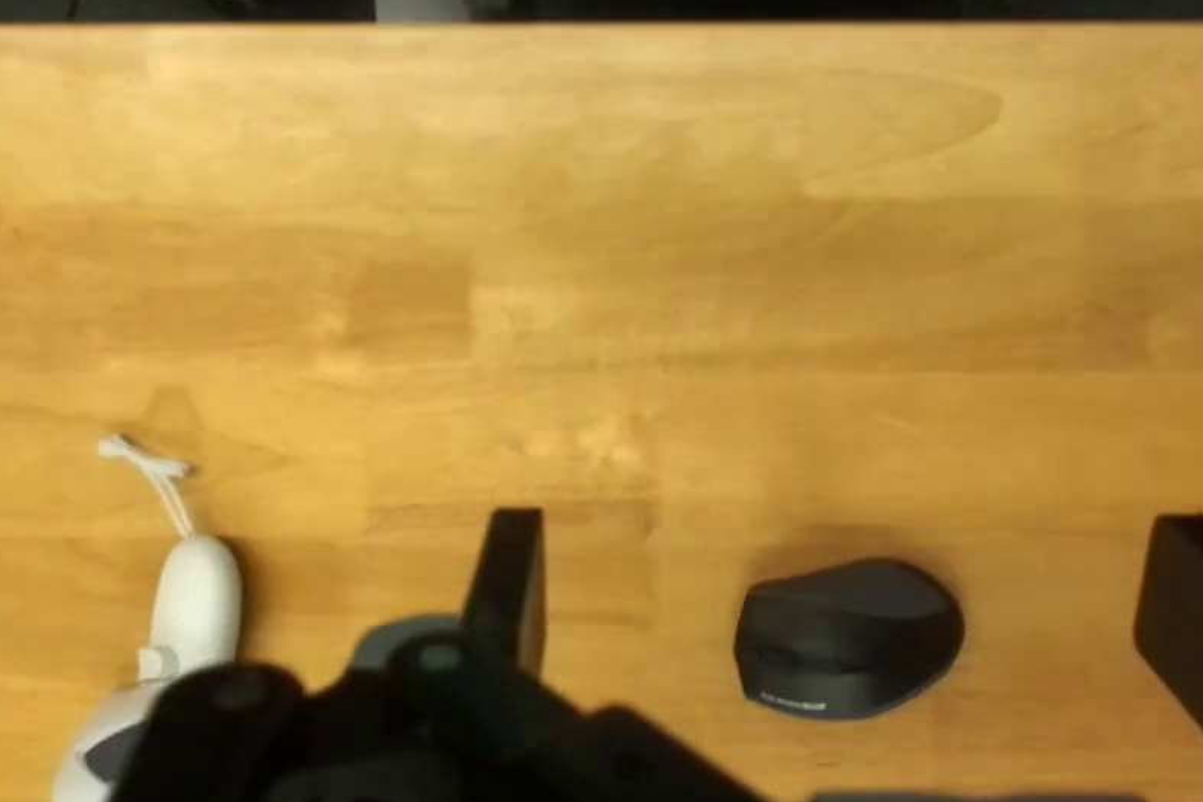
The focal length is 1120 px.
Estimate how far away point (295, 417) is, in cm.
50.8
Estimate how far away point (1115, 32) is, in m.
0.468
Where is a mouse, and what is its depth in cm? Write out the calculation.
Pixel: (847, 629)
Endpoints: (736, 667), (963, 616)
Size in the image = sqrt((963 - 736)**2 + (667 - 616)**2) = 233 px
Actual size ~ 10.4 cm
Distance from the camera = focal length * actual size / size in the image = 1120 * 10.4 / 233 = 50.0 cm
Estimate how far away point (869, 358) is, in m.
0.498
